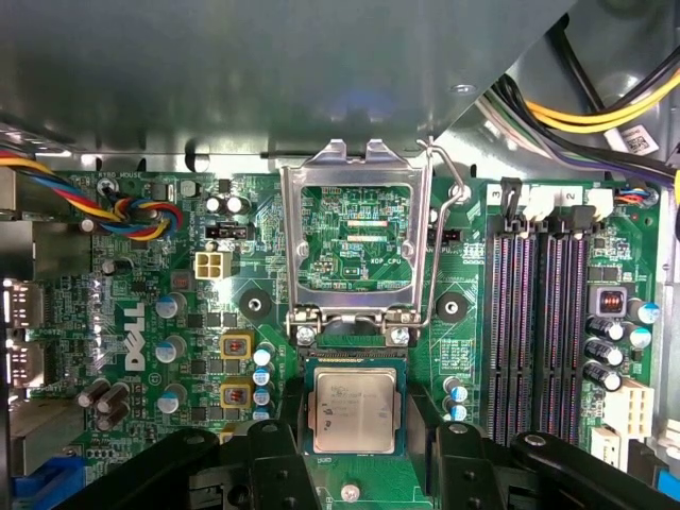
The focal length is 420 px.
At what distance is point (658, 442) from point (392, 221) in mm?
144

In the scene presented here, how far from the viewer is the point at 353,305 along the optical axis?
6.23 inches

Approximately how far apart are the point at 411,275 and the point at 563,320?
59 mm

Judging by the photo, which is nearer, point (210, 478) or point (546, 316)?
point (210, 478)

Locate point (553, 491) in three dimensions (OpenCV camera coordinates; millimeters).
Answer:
(48, 51, 92)

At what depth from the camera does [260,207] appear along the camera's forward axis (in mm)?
159

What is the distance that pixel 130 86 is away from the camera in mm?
92

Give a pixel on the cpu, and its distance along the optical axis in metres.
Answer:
(355, 411), 0.153 metres

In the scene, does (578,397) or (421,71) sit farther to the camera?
(578,397)

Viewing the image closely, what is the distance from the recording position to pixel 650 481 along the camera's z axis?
0.148 m

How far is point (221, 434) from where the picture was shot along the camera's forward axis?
16.0 cm

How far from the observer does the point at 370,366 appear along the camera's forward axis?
0.155 m

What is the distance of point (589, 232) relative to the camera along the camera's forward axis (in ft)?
0.507

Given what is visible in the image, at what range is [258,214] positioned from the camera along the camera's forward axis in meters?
0.159

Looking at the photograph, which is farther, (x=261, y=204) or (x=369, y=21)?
(x=261, y=204)

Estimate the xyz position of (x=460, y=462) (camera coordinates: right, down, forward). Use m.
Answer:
(0.026, 0.042, 0.089)

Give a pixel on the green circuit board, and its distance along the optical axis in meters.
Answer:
(137, 267), 0.160 meters

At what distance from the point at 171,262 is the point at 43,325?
0.178 feet

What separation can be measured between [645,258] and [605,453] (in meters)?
0.076
